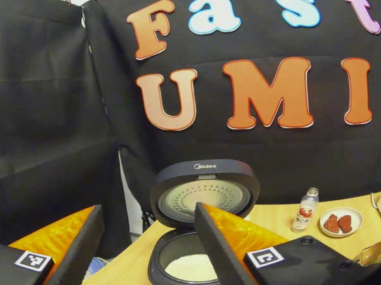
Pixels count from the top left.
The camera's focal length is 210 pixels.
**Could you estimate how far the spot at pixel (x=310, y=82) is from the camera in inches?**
The spot at pixel (x=310, y=82) appears at a camera distance of 27.6 inches.

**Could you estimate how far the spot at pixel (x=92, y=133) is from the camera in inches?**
The spot at pixel (x=92, y=133) appears at a camera distance of 39.0 inches.

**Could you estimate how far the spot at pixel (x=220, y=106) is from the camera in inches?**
The spot at pixel (x=220, y=106) appears at a camera distance of 35.2 inches.

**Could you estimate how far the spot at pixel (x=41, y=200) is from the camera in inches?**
The spot at pixel (x=41, y=200) appears at a camera distance of 25.6 inches.

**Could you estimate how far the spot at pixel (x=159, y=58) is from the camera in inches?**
The spot at pixel (x=159, y=58) appears at a camera distance of 36.2 inches.

